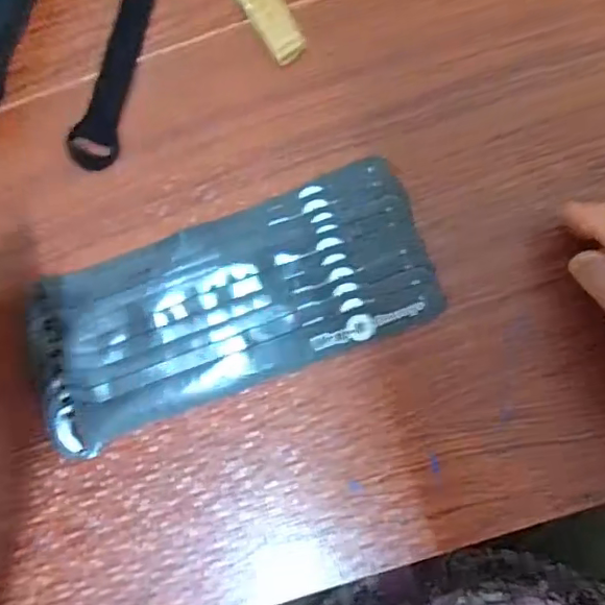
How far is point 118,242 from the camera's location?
0.30m

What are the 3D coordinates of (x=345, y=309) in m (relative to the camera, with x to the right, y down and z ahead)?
(0.021, 0.003, 0.284)

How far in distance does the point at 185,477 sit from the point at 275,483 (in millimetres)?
45

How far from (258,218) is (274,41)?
97 mm

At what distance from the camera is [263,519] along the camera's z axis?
286mm

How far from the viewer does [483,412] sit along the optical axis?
0.916ft

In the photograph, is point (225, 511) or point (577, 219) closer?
point (577, 219)

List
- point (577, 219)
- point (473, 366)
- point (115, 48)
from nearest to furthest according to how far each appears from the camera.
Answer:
point (577, 219), point (473, 366), point (115, 48)

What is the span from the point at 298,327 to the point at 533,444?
0.407ft

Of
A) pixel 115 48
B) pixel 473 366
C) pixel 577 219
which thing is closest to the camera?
pixel 577 219

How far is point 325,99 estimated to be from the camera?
1.004ft

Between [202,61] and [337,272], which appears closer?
[337,272]

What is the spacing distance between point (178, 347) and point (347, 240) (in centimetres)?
10.0

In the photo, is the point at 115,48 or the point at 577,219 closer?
the point at 577,219

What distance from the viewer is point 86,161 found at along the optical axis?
0.31 meters

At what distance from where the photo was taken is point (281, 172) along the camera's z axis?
1.005 ft

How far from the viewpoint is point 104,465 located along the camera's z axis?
0.29 metres

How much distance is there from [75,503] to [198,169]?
0.597ft

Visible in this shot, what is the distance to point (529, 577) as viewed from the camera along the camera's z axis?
0.34m

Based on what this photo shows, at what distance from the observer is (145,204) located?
0.31 m

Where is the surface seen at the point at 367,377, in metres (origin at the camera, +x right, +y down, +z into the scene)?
(0.032, 0.037, 0.287)

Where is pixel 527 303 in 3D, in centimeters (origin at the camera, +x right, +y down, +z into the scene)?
(10.7, 0.0, 28.0)

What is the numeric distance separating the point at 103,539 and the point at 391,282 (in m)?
0.19
